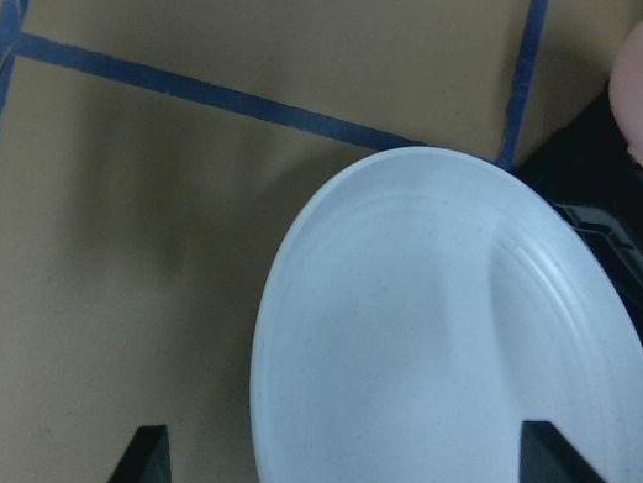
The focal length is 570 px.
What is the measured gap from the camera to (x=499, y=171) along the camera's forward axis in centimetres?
24.8

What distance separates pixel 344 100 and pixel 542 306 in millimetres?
132

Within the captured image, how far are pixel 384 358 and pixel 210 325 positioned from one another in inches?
3.20

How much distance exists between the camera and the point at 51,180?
24.0 centimetres

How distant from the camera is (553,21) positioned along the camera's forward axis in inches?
11.70

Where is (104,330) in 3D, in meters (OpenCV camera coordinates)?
(-0.096, 0.039, 0.250)

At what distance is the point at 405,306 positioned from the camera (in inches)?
9.56

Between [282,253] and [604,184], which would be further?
[604,184]

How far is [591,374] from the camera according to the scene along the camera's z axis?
0.871 feet

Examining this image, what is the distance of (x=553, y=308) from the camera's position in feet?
0.873

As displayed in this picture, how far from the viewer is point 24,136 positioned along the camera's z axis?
23.6cm

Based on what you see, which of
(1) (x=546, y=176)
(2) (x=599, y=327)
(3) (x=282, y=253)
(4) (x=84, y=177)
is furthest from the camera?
(1) (x=546, y=176)

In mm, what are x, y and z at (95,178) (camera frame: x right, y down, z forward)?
(-98, -27, 244)

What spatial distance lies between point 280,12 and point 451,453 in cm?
20.9

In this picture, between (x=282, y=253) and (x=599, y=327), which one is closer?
(x=282, y=253)

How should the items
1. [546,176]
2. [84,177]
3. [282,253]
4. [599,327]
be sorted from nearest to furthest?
[282,253]
[84,177]
[599,327]
[546,176]

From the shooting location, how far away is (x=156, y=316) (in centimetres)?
25.5

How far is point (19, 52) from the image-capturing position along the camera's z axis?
233 mm

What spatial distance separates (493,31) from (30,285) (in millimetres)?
249

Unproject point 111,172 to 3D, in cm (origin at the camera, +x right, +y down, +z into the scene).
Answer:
(-9.2, -3.0, 24.6)

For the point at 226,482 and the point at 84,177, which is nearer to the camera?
the point at 84,177

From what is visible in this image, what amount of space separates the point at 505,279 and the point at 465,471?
8.4 centimetres

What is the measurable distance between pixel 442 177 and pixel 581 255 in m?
0.074
